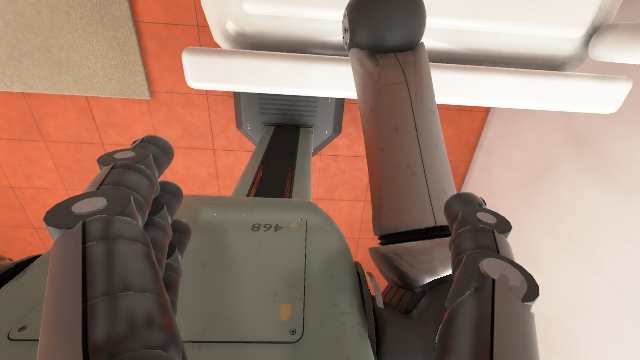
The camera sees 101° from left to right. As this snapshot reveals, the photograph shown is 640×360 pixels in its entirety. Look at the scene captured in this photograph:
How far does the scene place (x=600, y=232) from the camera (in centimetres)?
93.3

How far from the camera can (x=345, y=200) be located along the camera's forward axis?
1791mm

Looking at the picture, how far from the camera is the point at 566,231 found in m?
1.054

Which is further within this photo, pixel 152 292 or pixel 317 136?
pixel 317 136

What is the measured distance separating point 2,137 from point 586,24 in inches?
100.21

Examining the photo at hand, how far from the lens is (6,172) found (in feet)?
5.337

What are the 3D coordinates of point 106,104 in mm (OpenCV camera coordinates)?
(-1163, -411, 1454)

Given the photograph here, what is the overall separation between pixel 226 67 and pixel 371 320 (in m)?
0.505

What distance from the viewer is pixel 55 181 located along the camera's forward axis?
5.461ft

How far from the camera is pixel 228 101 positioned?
57.64 inches

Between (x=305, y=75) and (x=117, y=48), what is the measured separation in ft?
4.297

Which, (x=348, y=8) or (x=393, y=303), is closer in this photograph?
(x=393, y=303)

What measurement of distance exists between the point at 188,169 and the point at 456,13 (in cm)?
158.6

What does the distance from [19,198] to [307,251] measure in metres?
2.405

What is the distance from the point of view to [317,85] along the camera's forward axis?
541 millimetres

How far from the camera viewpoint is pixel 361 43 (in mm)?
304

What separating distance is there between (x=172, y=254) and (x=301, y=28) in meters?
0.537

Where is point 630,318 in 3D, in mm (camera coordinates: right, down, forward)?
(975, 435, 838)

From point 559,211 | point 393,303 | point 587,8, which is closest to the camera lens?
point 393,303

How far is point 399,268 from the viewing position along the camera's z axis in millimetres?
243

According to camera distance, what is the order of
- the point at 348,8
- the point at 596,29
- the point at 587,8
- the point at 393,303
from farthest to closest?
the point at 596,29 > the point at 587,8 > the point at 348,8 > the point at 393,303

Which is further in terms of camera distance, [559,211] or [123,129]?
[123,129]

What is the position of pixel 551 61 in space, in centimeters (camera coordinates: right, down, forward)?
(50.6, -25.9, 58.4)
